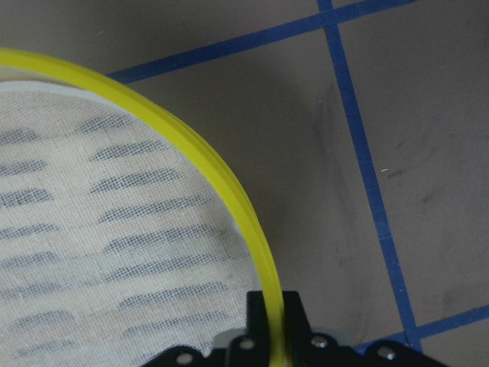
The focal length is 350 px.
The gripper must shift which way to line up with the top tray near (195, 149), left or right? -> left
